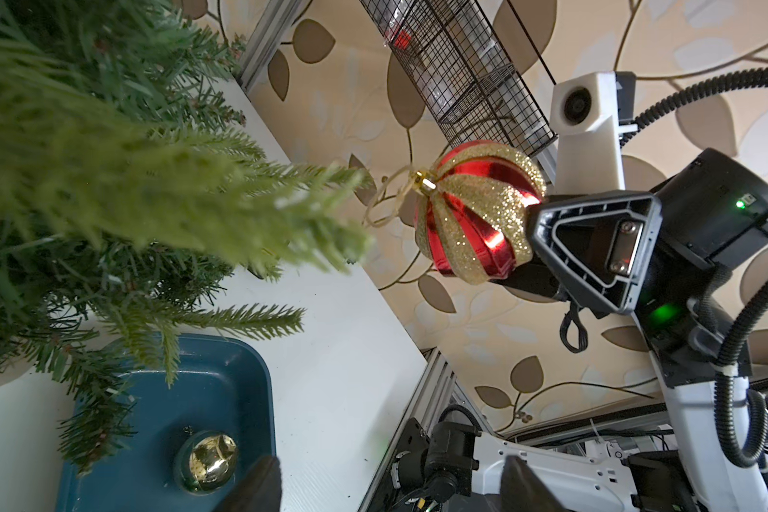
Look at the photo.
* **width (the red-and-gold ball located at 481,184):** 6 cm
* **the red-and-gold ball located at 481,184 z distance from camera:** 16 cm
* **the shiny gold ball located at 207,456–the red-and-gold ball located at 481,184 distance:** 34 cm
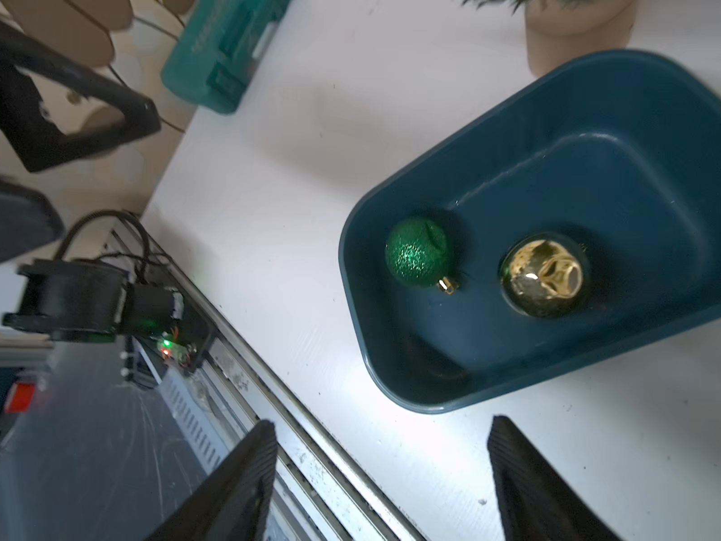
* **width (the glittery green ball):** 5 cm
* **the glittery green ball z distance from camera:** 24 cm
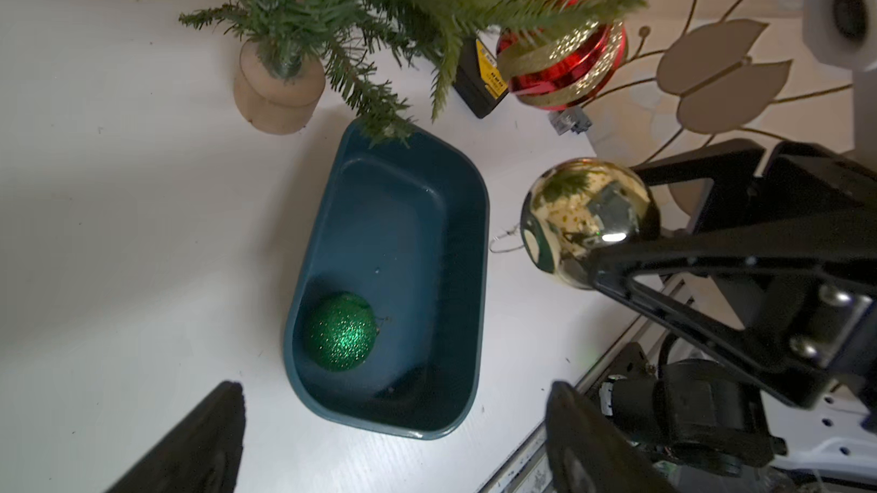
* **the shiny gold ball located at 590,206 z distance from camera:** 16 cm
